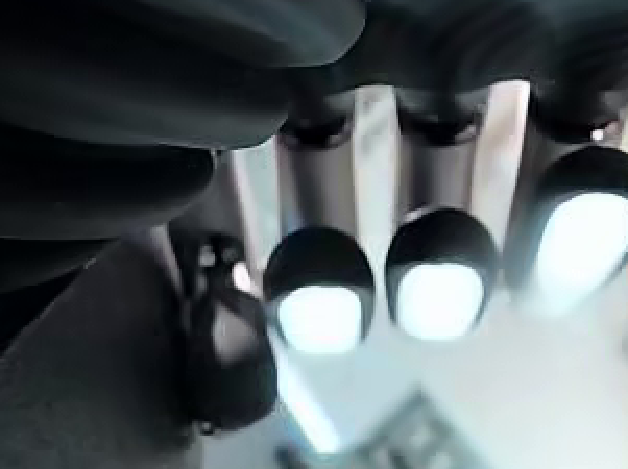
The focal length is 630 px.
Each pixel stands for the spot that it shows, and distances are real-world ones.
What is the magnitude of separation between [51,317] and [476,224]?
79mm

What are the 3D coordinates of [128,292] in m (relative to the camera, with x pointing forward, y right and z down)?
(0.097, -0.028, 0.009)

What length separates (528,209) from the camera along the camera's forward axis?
11.2cm

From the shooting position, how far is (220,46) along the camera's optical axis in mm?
65

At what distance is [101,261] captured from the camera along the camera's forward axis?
9.1cm

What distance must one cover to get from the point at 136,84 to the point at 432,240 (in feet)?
0.233

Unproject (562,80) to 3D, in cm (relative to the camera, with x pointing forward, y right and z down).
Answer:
(9.3, 3.6, -2.2)

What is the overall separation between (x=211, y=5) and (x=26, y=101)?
0.70 inches

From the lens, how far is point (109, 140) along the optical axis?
65 millimetres

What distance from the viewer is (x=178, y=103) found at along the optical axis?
0.211 ft

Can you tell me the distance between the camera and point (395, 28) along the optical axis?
83 mm

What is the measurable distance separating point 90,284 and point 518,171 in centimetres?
7.5

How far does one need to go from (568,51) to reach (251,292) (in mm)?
68

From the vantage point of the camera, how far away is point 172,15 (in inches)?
2.34

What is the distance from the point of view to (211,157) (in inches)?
3.25

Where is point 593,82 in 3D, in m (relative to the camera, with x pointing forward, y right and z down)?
(0.093, 0.040, -0.021)

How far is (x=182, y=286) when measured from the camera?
0.118 meters

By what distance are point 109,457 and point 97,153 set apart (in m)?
0.037
